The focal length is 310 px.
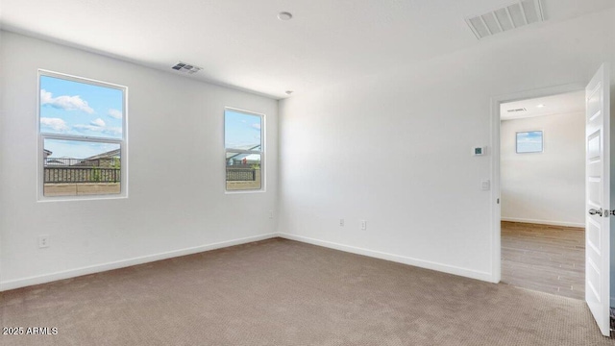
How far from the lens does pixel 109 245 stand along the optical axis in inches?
148

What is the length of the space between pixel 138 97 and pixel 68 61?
2.59 ft

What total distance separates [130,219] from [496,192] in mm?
4413

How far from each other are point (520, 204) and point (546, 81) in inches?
216

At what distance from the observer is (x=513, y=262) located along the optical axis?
13.4 ft

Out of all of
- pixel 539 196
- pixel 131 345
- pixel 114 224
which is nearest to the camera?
pixel 131 345

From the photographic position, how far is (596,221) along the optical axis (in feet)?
8.14

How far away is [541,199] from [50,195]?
9138 mm

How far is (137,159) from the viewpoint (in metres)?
4.02

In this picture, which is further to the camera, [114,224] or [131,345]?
[114,224]

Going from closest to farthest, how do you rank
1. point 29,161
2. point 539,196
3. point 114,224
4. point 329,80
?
point 29,161 < point 114,224 < point 329,80 < point 539,196

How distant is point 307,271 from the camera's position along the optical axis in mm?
3760

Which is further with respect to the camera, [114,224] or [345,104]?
[345,104]

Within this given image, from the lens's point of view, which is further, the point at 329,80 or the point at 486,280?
the point at 329,80

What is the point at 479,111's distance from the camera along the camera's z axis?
349 cm

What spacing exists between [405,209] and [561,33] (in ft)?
8.04

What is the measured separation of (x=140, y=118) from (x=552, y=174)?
8372mm

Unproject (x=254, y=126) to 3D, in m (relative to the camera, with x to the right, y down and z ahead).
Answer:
(-0.97, -0.85, 5.56)

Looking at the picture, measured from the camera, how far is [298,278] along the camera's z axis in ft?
11.5

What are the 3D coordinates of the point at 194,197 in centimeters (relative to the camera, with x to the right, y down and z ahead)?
(-170, 37, 461)

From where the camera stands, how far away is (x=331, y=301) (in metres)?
2.88

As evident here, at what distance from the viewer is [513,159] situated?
761 centimetres

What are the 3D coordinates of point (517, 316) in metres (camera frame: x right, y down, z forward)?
(1.74, 1.19, 2.54)
